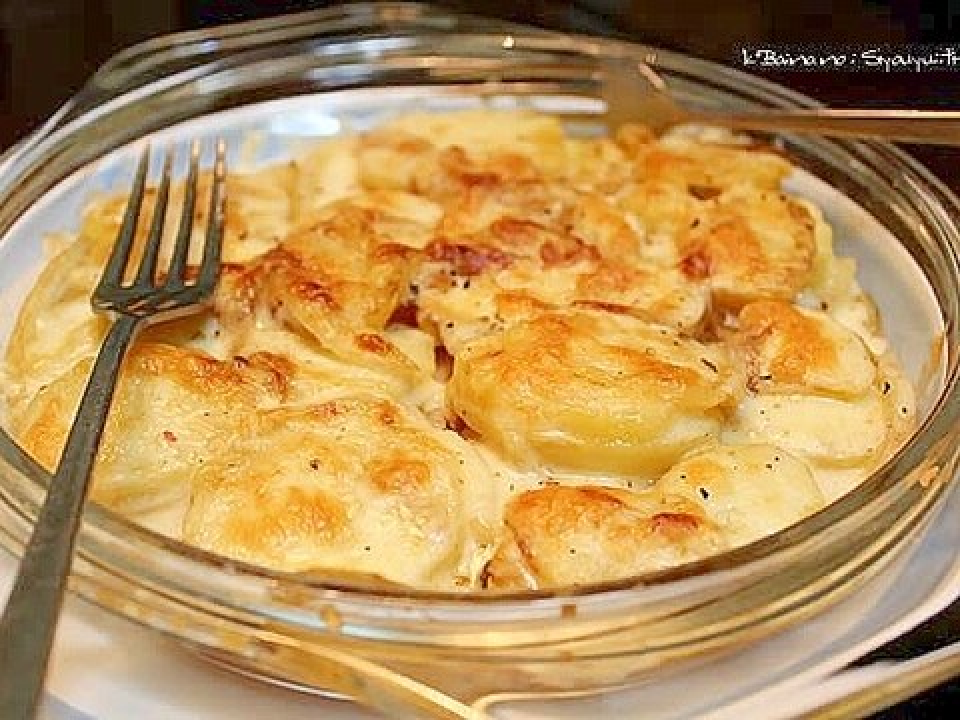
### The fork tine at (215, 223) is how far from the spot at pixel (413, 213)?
Looks like 5.4cm.

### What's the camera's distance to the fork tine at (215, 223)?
Its depth is about 59.8cm.

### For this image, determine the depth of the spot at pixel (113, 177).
About 64.4cm.

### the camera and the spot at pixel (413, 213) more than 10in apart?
Yes.

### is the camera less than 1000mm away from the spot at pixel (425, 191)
Yes.

